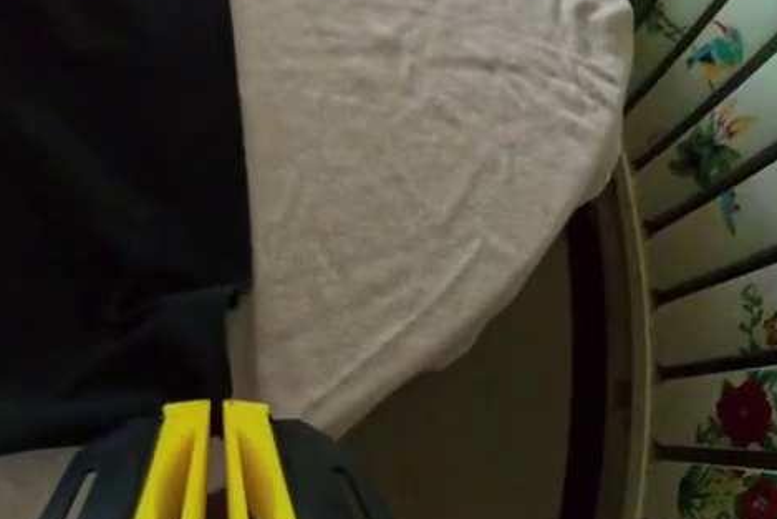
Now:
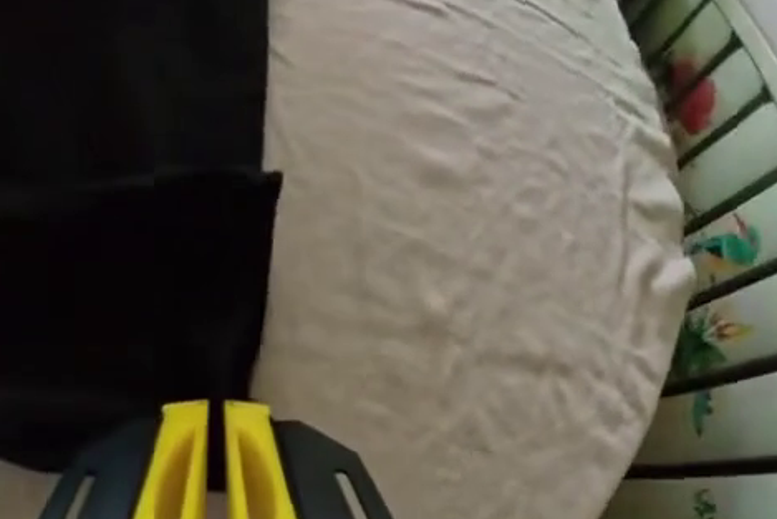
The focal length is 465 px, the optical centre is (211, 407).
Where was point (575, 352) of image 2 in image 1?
[523, 59]
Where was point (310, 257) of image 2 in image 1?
[277, 20]
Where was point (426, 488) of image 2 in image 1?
[408, 153]
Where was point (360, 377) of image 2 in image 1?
[332, 84]
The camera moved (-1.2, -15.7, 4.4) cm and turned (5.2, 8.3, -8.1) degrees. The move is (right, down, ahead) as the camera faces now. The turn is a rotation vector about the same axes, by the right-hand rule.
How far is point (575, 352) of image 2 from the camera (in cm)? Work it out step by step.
In image 1: (523, 59)
Lens distortion: too large to triangulate
Estimated depth ≈ 23.6 cm
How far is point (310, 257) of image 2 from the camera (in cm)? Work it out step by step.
In image 1: (277, 20)
Lens distortion: too large to triangulate
Estimated depth ≈ 24.4 cm
